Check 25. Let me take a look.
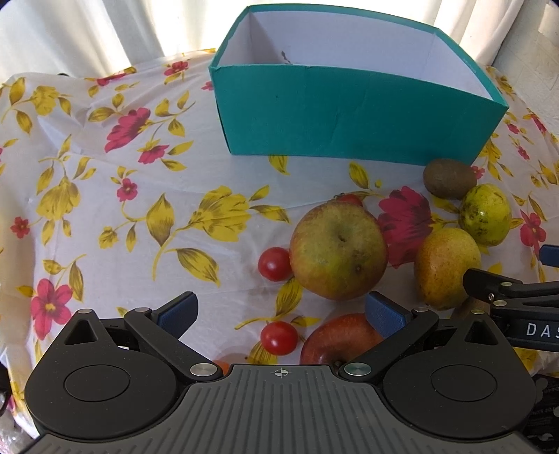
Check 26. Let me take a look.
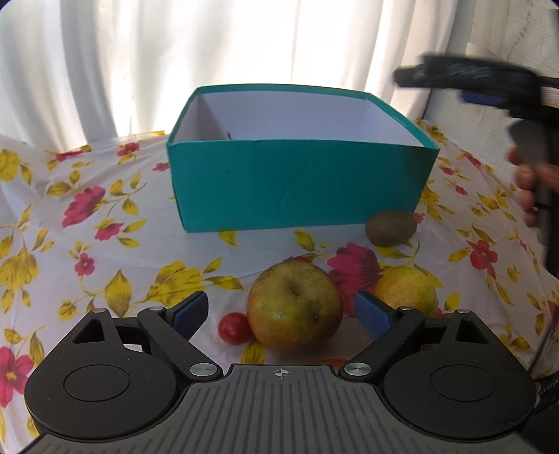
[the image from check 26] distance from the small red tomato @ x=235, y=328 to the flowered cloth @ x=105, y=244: 19.0 cm
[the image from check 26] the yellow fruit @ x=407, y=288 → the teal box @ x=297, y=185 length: 13.9 cm
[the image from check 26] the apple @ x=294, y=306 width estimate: 6.6 cm
